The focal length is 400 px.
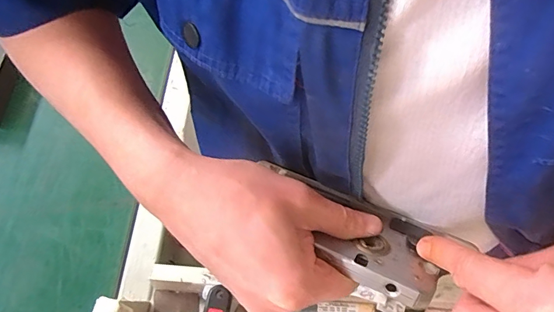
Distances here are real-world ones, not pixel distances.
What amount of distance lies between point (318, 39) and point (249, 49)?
45mm

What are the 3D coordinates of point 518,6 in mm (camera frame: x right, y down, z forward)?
(99, -61, 165)

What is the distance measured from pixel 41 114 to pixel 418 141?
682 mm

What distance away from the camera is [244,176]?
224mm

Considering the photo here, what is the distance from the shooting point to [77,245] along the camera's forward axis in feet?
2.07

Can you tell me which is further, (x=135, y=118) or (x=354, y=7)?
(x=135, y=118)

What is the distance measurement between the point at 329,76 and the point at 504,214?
141mm

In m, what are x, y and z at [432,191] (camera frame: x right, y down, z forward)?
(0.101, 0.023, 0.257)

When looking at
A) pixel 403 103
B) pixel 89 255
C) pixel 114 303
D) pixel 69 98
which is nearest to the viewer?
pixel 403 103

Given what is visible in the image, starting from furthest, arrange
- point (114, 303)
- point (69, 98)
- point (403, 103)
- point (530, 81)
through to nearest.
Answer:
point (114, 303)
point (69, 98)
point (403, 103)
point (530, 81)

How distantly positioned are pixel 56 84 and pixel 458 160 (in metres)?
0.25

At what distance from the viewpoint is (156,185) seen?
221mm

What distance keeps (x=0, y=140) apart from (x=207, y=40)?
0.66 meters

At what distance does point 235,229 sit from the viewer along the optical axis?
212 millimetres

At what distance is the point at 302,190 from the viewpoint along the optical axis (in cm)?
23.2

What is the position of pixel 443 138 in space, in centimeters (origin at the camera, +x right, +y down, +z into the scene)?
(9.5, -1.0, 22.8)

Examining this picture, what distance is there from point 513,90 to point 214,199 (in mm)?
152

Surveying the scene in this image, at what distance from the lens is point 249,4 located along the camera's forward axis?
0.20 m

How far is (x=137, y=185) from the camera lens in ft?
0.75

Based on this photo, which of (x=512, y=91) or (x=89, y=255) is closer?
(x=512, y=91)

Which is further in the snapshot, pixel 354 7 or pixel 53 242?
pixel 53 242

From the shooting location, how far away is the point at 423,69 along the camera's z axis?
0.646 feet

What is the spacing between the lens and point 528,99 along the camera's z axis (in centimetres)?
17.7
